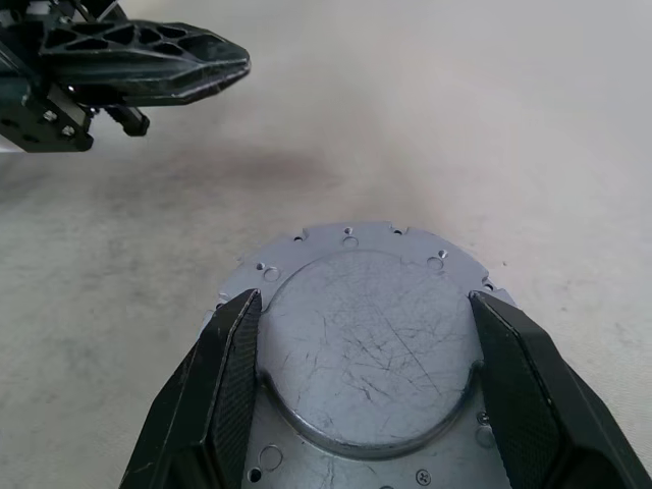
- Next: the surface at (x=197, y=277) or the surface at (x=485, y=362), which is closer to the camera? Answer in a sentence.
- Out of the surface at (x=197, y=277) and the surface at (x=485, y=362), closest to the camera is the surface at (x=485, y=362).
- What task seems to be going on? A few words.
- Gripping a round metal part
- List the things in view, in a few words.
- Round metal part, black gripper fingers, another black gripper, pale surface
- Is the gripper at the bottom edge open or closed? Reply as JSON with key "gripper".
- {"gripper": "open"}
- Range to the surface at (x=273, y=281) (metres)? Round it. Answer in a sentence.
- From the look of it, the surface at (x=273, y=281) is 0.11 m from the camera.
- Along the optical axis, what's the offset from the spot at (x=362, y=337) to the surface at (x=133, y=231) (metres)? Round it. Answer in a sentence.
- How much farther the surface at (x=133, y=231) is than the spot at (x=362, y=337) from the camera: 0.10 m.
